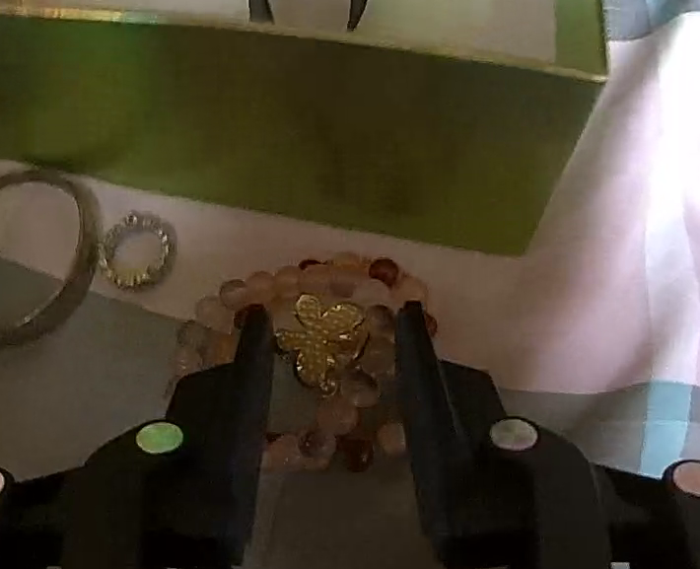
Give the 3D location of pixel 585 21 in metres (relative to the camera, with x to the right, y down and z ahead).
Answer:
(0.049, -0.052, 0.110)

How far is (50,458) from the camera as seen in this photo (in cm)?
14.1

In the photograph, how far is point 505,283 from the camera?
6.21 inches

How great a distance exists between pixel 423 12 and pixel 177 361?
5.56 inches

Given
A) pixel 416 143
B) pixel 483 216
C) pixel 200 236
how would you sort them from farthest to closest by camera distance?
pixel 200 236
pixel 483 216
pixel 416 143

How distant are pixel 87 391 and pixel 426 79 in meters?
0.115

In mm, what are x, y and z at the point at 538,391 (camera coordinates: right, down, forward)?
(47, 28, 146)

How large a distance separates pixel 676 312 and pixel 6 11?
182mm

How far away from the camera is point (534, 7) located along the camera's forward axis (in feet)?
0.640

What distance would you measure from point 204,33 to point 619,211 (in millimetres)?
124

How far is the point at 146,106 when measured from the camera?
0.129 metres

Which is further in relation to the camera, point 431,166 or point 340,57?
point 431,166

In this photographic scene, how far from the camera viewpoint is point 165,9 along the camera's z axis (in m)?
0.199

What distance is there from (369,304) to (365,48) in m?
0.062

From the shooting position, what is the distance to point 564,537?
6.5 cm

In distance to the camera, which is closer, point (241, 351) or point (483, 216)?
point (241, 351)

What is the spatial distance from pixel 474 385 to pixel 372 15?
148 millimetres

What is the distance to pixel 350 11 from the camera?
0.642 ft

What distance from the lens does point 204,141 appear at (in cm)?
13.8

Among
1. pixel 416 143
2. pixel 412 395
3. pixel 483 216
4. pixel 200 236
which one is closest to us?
pixel 412 395

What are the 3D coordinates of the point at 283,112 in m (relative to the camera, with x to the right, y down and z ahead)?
(-0.014, -0.035, 0.121)

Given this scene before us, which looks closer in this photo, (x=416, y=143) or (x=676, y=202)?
(x=416, y=143)

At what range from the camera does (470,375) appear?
0.099 m
